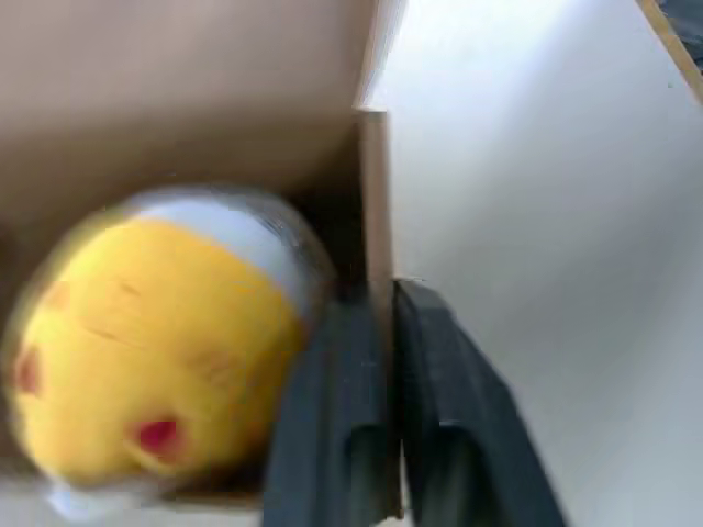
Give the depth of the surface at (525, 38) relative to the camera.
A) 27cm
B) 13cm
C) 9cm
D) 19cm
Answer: D)
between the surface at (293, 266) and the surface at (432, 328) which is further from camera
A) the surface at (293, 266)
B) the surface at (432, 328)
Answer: A)
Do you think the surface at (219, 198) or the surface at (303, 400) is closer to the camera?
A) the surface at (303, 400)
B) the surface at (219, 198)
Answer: A)
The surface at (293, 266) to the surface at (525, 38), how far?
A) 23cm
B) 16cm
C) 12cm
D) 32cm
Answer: B)
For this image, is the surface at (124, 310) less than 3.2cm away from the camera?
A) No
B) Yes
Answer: A)
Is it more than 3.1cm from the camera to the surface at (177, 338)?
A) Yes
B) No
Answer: A)
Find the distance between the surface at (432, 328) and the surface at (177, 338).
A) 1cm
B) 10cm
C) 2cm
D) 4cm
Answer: D)
